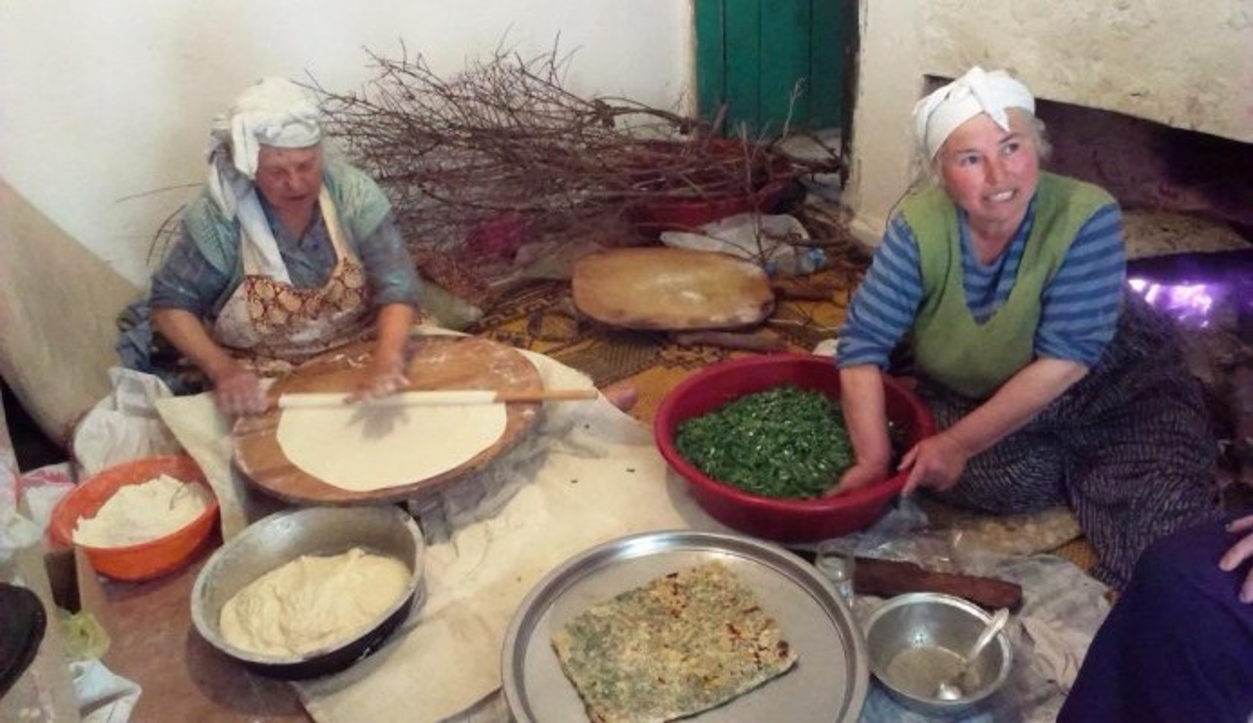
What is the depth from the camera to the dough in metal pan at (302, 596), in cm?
193.8
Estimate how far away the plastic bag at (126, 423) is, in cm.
241.8
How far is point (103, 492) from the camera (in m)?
2.164
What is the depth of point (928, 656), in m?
1.885
